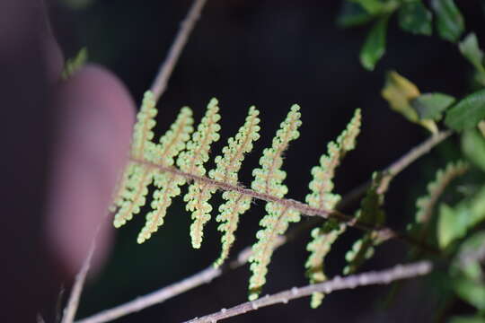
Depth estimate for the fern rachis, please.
14.2 centimetres
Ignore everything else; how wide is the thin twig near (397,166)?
0.2 centimetres
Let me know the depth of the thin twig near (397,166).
16.3 centimetres
